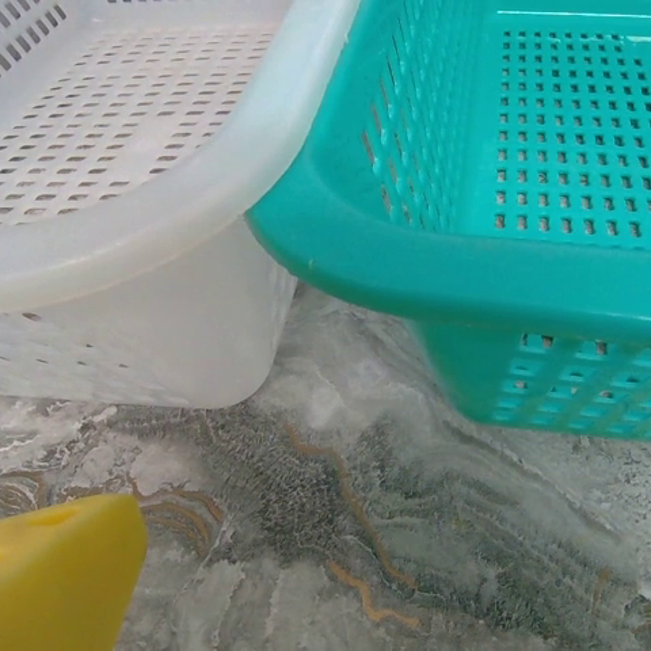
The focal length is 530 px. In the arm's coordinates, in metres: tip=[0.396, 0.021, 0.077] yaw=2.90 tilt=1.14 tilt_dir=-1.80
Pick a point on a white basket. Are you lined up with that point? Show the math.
White basket: pixel (122, 132)
Going straight down, the gripper lands at: (412, 603)
Gap right in the image ~ -0.145 m
Gap up in the image ~ 0.213 m
Image right, in the arm's axes = (cos(yaw), sin(yaw)) = (cos(2.90), sin(2.90)) = (-0.971, 0.239)
Image up, in the arm's axes = (-sin(yaw), cos(yaw)) = (-0.239, -0.971)
Move = gap right * image right + gap up * image up = -0.145 * (-0.971, 0.239) + 0.213 * (-0.239, -0.971) = (0.090, -0.241) m
Goal = tip + move = (0.396, 0.021) + (0.090, -0.241) = (0.486, -0.220) m
Length of the move = sqrt(0.090**2 + (-0.241)**2) = 0.257 m
Lined up (within 0.02 m)? 0.257 >= 0.02, so no
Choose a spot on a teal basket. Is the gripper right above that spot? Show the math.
Teal basket: pixel (577, 186)
Going straight down, the gripper lands at: (412, 603)
Gap right in the image ~ 0.073 m
Gap up in the image ~ 0.161 m
Image right, in the arm's axes = (cos(yaw), sin(yaw)) = (cos(2.90), sin(2.90)) = (-0.971, 0.239)
Image up, in the arm's axes = (-sin(yaw), cos(yaw)) = (-0.239, -0.971)
Move = gap right * image right + gap up * image up = 0.073 * (-0.971, 0.239) + 0.161 * (-0.239, -0.971) = (-0.109, -0.139) m
Goal = tip + move = (0.396, 0.021) + (-0.109, -0.139) = (0.287, -0.118) m
Length of the move = sqrt((-0.109)**2 + (-0.139)**2) = 0.177 m
Lined up (within 0.02 m)? 0.177 >= 0.02, so no
